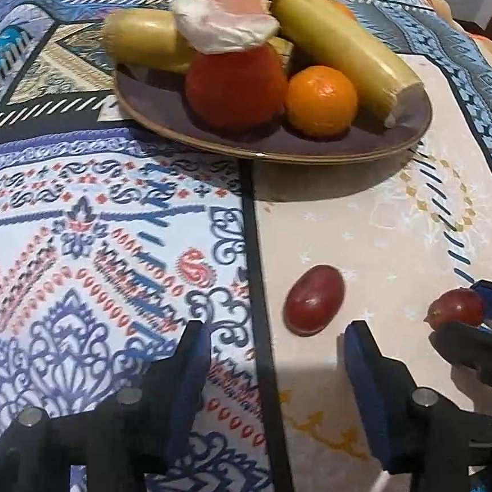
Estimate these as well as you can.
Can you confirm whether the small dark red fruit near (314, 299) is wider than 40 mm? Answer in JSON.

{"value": false}

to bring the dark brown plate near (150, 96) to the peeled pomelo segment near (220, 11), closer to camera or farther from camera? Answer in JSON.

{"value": "closer"}

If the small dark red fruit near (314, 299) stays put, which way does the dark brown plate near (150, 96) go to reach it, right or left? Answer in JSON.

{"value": "right"}

